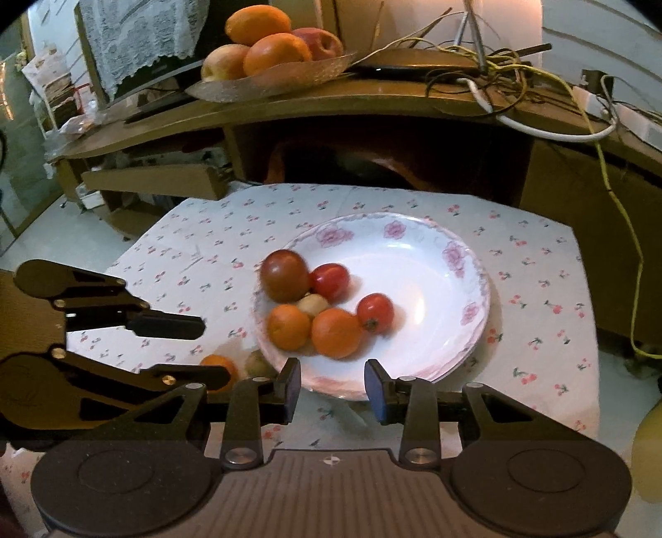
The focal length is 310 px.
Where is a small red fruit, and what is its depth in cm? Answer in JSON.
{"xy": [375, 313], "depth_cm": 21.7}
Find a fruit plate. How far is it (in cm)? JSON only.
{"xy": [295, 75], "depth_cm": 28.9}
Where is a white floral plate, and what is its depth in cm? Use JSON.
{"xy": [435, 282], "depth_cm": 25.0}
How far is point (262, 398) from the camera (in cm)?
9.4
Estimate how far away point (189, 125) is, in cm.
36.7
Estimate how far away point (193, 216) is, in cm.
42.3
